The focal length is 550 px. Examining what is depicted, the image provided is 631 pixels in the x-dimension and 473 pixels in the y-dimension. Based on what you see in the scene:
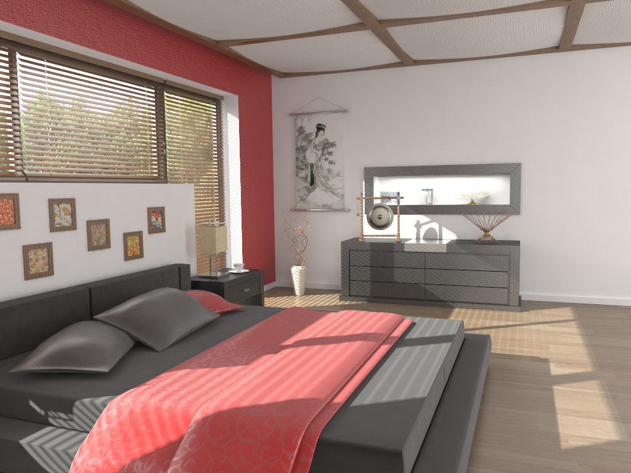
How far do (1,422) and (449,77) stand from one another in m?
4.87

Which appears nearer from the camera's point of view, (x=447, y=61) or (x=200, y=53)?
(x=200, y=53)

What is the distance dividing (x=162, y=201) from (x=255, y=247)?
183 centimetres

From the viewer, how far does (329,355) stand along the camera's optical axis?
8.41 feet

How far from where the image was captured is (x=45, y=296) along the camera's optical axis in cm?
303

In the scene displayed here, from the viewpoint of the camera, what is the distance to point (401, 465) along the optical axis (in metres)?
1.73

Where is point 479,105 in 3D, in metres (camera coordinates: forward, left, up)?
(5.49, -1.65, 1.32)

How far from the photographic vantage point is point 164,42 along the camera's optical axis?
442 centimetres

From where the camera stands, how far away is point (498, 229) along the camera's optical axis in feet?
18.1

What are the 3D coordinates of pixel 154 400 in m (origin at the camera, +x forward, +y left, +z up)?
(2.11, 0.62, -0.63)

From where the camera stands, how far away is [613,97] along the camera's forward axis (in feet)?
16.6

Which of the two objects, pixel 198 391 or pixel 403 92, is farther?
pixel 403 92

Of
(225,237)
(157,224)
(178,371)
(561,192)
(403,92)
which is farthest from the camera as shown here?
(403,92)

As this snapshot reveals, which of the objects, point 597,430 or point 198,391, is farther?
point 597,430

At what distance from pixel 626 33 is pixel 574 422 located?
325 centimetres

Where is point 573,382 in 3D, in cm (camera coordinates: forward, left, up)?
(318, -150, -85)

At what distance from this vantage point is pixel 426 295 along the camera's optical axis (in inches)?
208

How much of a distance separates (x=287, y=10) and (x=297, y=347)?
7.43 feet

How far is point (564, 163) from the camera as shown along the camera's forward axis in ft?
17.3

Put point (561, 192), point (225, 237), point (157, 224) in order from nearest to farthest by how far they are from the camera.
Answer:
point (157, 224) → point (225, 237) → point (561, 192)

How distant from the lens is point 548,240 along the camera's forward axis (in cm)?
537

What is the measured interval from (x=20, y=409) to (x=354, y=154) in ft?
14.3

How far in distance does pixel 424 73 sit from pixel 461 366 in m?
3.65
